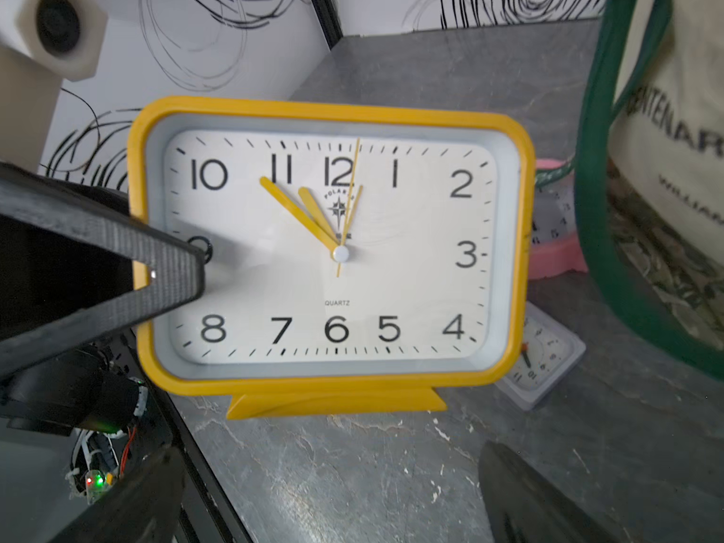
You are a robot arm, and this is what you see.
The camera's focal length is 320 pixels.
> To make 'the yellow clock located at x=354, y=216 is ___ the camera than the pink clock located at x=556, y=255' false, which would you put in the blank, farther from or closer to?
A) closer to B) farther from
B)
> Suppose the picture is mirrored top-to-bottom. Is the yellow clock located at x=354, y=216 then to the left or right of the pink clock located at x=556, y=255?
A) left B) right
A)
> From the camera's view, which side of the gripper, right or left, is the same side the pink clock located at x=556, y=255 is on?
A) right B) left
A)
